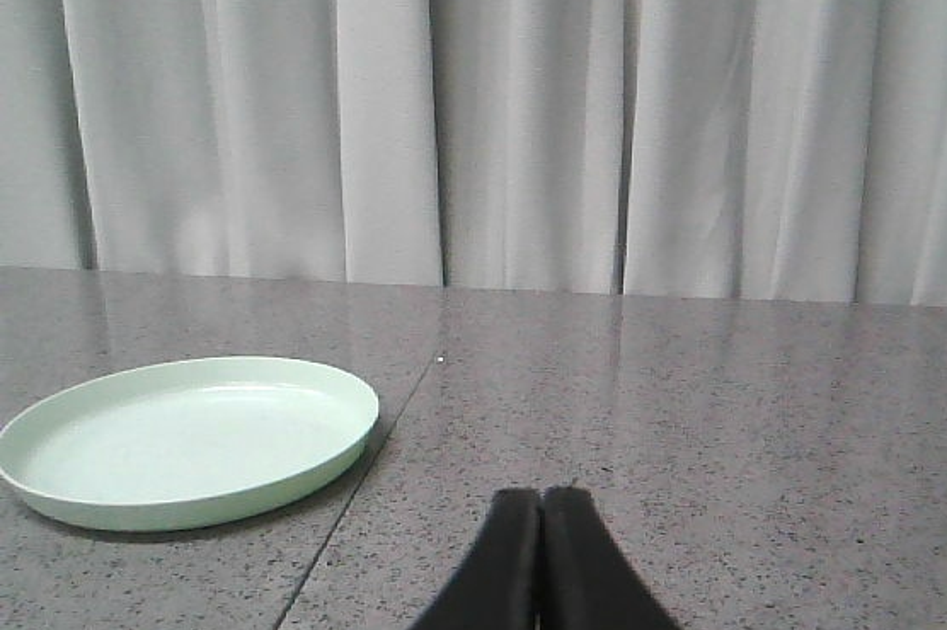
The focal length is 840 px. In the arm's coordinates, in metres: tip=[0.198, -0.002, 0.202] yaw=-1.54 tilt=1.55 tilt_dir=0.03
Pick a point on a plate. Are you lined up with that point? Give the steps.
Plate: at (189, 440)
Where the gripper would land if lowered vertically: below the picture
Offset right in the picture ≈ -0.178 m
Offset up in the picture ≈ 0.307 m
Picture right, in the arm's axes = (cos(yaw), sin(yaw)) = (cos(-1.54), sin(-1.54)) = (0.031, -1.000)
Picture up, in the arm's axes = (-sin(yaw), cos(yaw)) = (1.000, 0.031)
Move = offset right · picture right + offset up · picture up = -0.178 · (0.031, -1.000) + 0.307 · (1.000, 0.031) = (0.301, 0.188) m
Goal = tip + move = (0.198, -0.002) + (0.301, 0.188) = (0.499, 0.186) m
Length of the move = √(0.301² + 0.188²) = 0.355 m
Lined up (within 0.02 m)? 0.355 ≥ 0.02, so no
